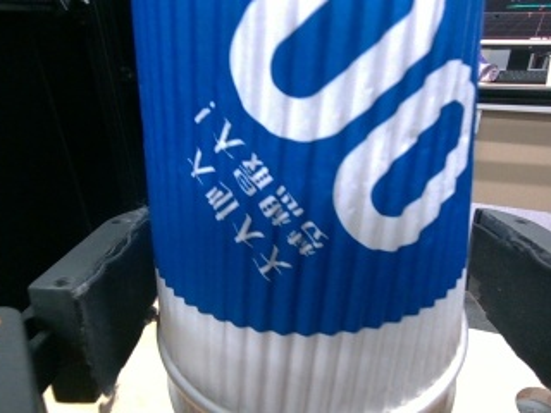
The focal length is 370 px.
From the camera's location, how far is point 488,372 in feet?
1.156

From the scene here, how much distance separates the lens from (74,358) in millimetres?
67

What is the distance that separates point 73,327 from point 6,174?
1.213 m

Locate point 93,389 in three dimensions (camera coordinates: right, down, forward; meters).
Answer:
(-0.034, 0.034, 0.070)

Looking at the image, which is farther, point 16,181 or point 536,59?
point 536,59

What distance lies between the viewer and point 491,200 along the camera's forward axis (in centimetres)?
135.0

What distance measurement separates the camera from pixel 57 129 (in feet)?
3.807

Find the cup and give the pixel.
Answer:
(307, 172)

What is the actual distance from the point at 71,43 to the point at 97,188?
46.7cm

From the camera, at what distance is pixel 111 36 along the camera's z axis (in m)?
1.183

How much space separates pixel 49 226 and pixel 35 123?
0.317 metres

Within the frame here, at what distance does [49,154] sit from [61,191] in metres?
0.125

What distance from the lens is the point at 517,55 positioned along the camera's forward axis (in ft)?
4.762

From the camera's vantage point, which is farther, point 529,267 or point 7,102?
point 7,102

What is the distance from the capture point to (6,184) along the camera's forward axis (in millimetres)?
1046

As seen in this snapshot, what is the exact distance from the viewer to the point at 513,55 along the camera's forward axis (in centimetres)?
145.7

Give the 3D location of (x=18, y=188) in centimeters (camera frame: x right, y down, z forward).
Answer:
(-73.7, -5.2, 107.7)

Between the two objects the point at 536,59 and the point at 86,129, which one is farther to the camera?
the point at 536,59
